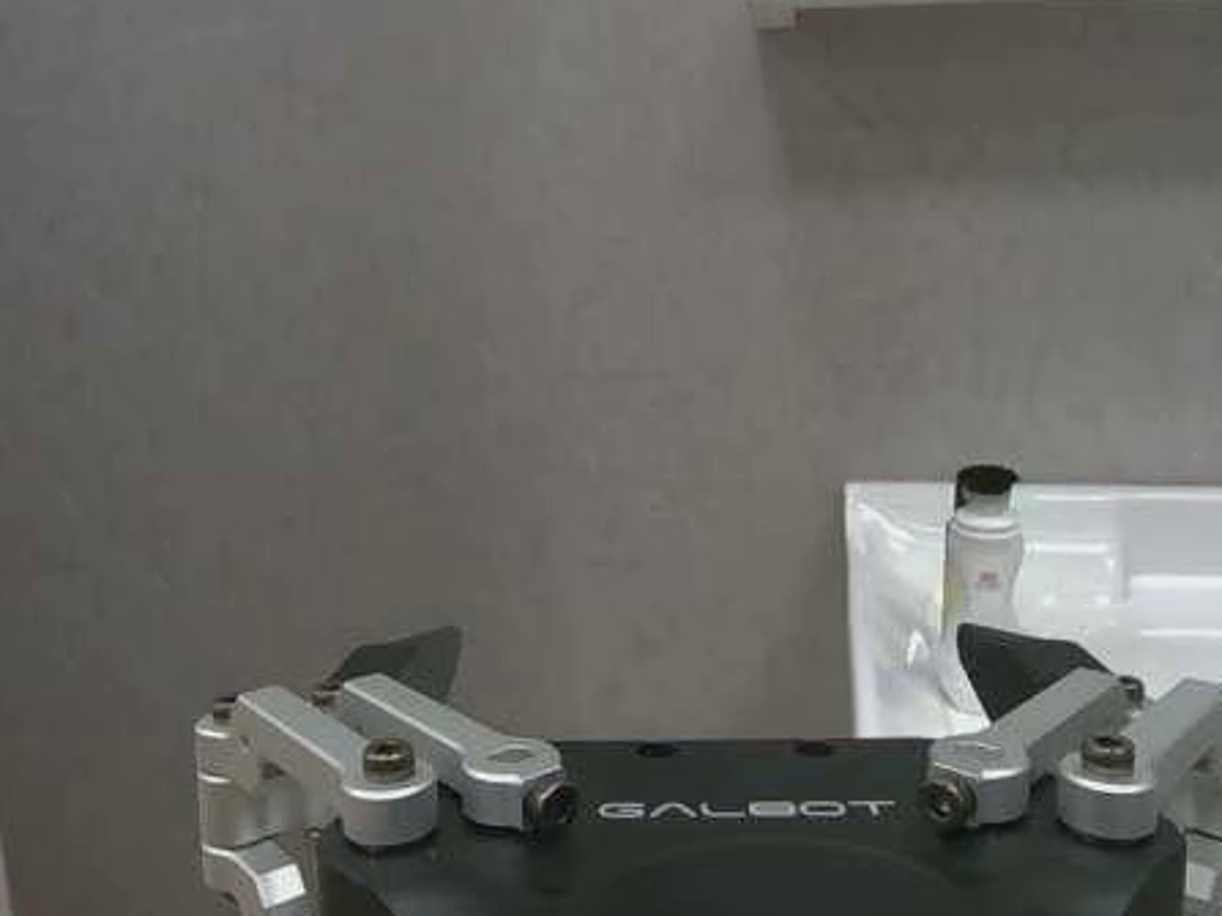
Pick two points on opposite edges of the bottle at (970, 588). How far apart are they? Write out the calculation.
Physical span ≈ 3.8 cm
Edge pixels: (944, 587), (1013, 592)
Apparent span = √((1013 − 944)² + (592 − 587)²) = 69 px
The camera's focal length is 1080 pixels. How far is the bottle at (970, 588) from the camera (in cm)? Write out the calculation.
Distance from the camera = focal length × physical span ÷ apparent span = 1080 × 3.8 ÷ 69 = 59.5 cm
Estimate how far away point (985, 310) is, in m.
0.843
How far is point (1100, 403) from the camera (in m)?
0.846
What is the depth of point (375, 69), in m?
0.863
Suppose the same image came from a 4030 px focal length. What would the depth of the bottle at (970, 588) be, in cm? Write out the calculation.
Distance from the camera = focal length × physical span ÷ apparent span = 4030 × 3.8 ÷ 69 = 221.9 cm
